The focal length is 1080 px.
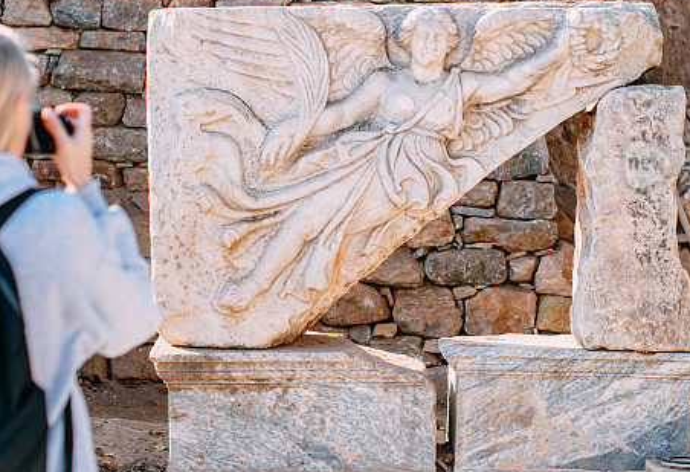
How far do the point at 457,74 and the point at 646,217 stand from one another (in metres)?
0.86

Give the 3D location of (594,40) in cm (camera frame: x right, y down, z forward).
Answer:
(91, -71, 389)

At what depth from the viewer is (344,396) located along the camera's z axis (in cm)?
396

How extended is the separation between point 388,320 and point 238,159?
2.52m

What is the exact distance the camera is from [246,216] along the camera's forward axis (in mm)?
3885

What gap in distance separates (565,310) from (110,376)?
8.53 ft

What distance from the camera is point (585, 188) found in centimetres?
398

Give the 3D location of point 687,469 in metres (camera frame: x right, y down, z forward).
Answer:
(1.14, 0.78, 3.66)

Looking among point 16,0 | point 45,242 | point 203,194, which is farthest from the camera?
point 16,0

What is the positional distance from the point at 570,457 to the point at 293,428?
1012mm

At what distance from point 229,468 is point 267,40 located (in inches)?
61.2

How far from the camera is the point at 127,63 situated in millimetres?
6128

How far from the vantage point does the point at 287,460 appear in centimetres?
399

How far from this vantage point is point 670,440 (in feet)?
13.1

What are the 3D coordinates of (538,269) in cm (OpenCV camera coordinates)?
(110, 19, 619)

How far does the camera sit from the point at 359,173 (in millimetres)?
3874

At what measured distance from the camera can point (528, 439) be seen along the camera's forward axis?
3985 millimetres

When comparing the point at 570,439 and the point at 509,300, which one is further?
the point at 509,300

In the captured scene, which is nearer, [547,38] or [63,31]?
[547,38]

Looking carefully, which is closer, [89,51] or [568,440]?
[568,440]

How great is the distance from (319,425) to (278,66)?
1.31 m

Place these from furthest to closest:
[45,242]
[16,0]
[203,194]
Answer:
[16,0], [203,194], [45,242]

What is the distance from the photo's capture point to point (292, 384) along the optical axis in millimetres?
3954
